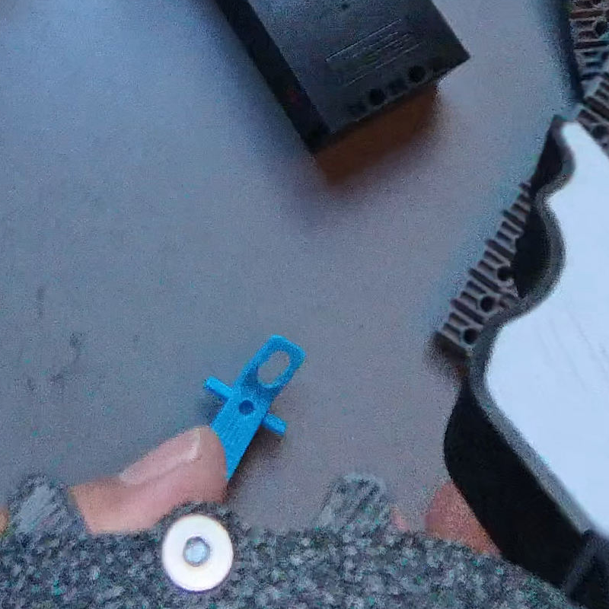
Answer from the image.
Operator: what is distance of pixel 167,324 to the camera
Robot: Its depth is about 20.2 centimetres.
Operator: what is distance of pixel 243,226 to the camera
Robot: Its depth is about 20.8 centimetres.
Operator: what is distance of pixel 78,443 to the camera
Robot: Its depth is about 19.6 centimetres.
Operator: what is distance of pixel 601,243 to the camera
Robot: Its depth is about 10.0 centimetres.
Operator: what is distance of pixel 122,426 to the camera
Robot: Its depth is about 20.0 centimetres.
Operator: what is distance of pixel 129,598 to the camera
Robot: Its depth is about 5.4 centimetres.
